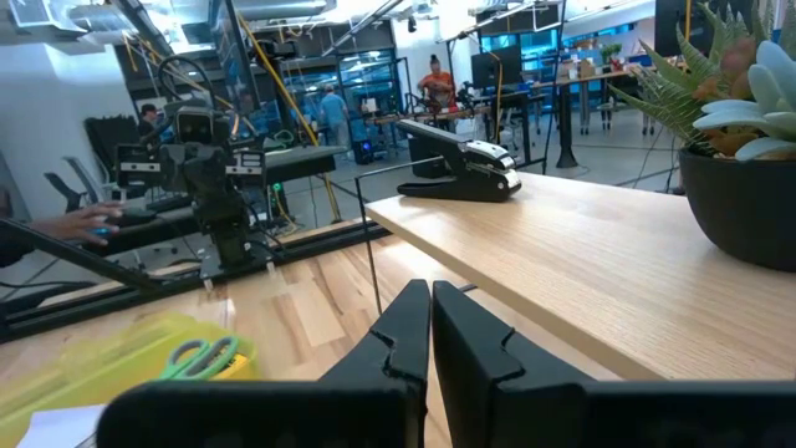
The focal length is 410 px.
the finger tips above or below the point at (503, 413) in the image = above
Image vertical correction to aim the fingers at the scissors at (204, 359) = down
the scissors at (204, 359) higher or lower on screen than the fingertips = lower
